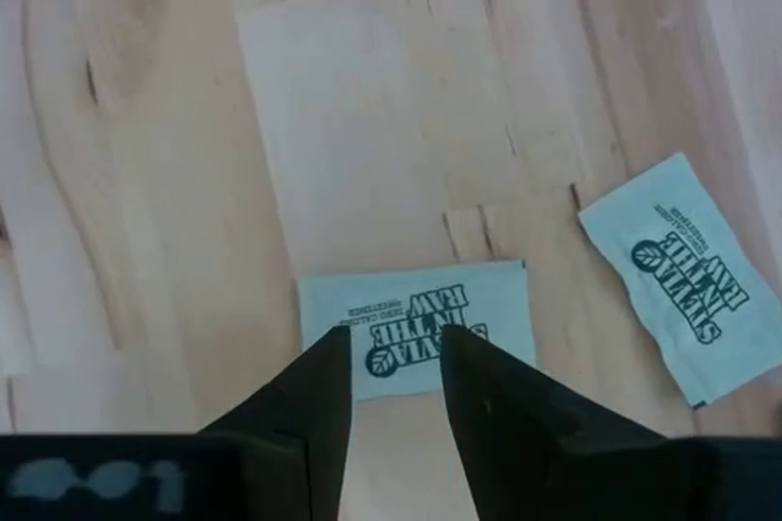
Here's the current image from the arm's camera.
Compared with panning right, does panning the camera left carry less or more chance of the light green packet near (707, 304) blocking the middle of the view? Less.
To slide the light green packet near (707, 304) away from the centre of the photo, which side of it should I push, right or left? Left.
